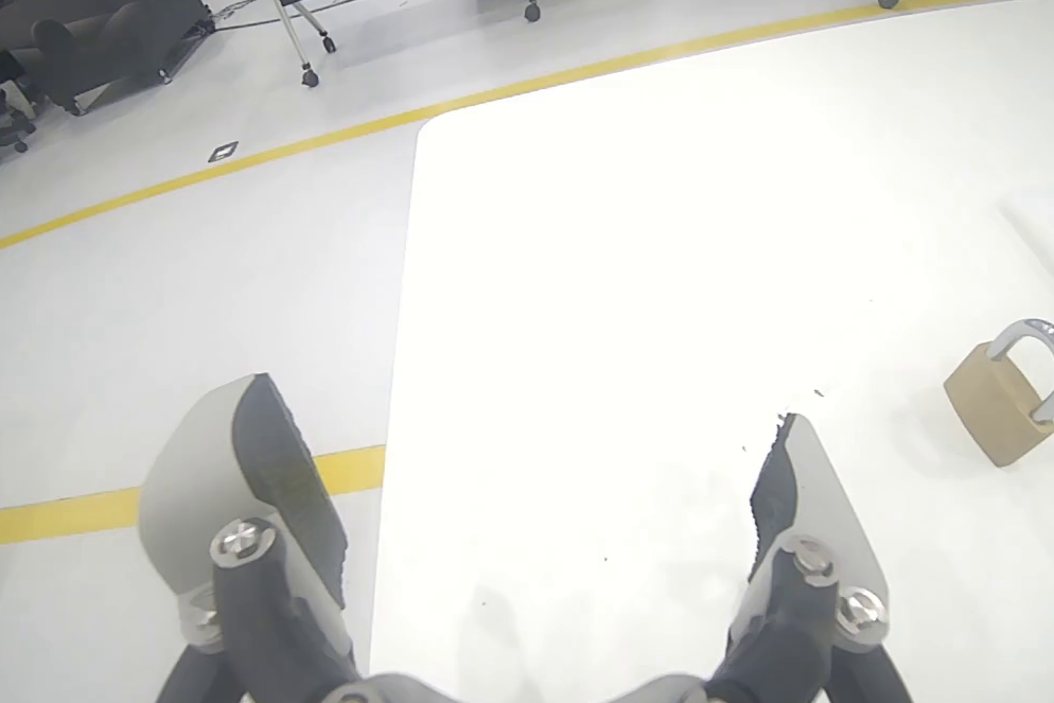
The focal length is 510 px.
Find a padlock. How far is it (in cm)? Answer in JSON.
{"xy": [994, 399], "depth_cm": 20.6}
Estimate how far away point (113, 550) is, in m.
1.104
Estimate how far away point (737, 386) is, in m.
0.259
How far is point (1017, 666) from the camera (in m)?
0.176
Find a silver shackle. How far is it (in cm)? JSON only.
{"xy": [1026, 329], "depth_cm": 18.4}
